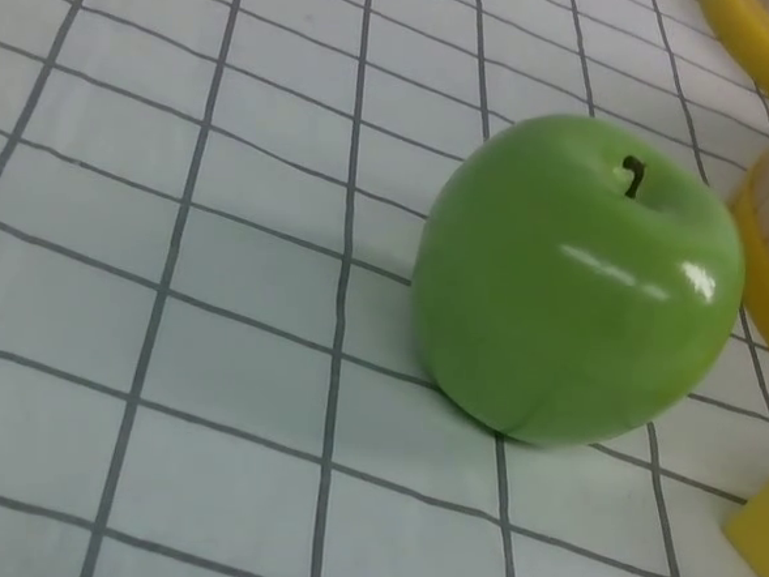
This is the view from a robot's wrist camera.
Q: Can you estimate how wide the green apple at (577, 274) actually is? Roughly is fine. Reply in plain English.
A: The estimated width of the green apple at (577, 274) is 8 centimetres.
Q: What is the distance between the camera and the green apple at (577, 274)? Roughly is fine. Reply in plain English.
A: Looking through the camera, the green apple at (577, 274) is about 27 centimetres away.
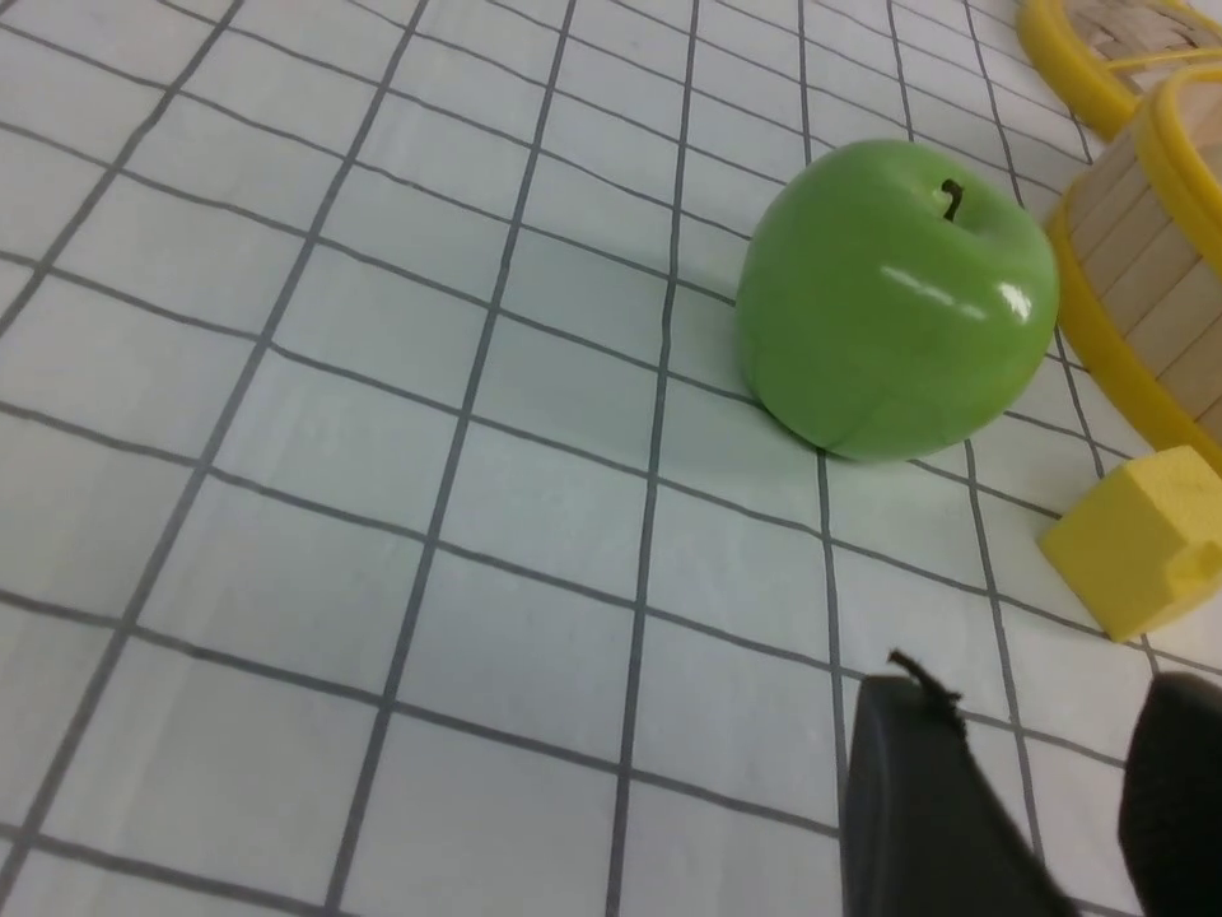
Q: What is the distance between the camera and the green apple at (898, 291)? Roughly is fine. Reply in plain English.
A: Looking through the camera, the green apple at (898, 291) is about 27 centimetres away.
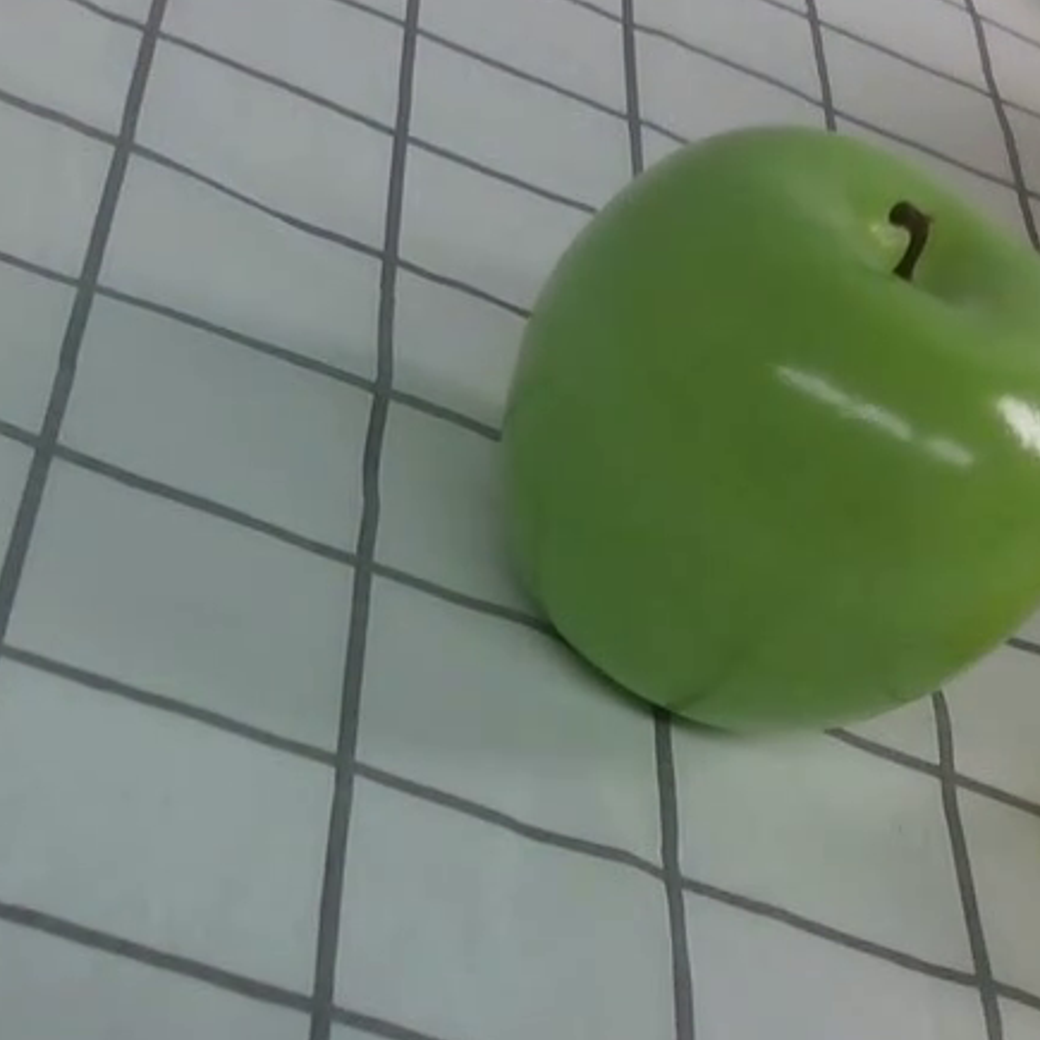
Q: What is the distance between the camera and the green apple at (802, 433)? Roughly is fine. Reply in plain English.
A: Looking through the camera, the green apple at (802, 433) is about 27 centimetres away.
